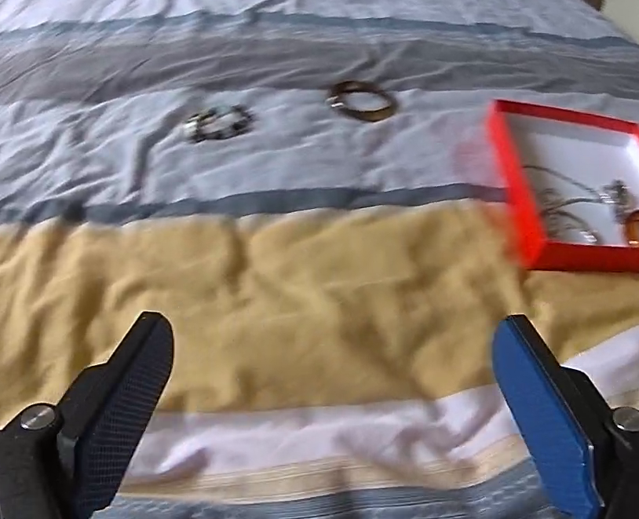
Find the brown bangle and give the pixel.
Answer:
(386, 107)

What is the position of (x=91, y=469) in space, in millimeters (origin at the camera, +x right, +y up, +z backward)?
(-38, -37, -70)

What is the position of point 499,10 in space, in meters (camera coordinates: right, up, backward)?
(0.368, 0.495, -0.838)

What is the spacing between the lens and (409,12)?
75.9cm

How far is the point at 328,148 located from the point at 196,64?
229 mm

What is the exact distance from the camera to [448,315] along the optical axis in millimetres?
337

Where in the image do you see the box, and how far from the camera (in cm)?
[512, 173], 42.4 cm

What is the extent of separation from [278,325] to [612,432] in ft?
0.83

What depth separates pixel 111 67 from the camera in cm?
53.9

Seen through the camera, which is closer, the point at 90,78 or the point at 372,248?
the point at 372,248

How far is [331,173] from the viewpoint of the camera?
0.44 meters

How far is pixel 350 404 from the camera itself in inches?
11.22

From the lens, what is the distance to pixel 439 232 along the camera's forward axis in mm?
393

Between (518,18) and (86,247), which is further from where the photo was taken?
(518,18)

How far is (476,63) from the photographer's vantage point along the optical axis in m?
0.63

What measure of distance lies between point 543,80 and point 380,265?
44.8cm

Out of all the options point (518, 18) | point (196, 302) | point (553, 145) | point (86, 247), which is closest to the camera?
point (196, 302)

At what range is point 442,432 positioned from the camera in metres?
0.28

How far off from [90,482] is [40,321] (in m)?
0.28
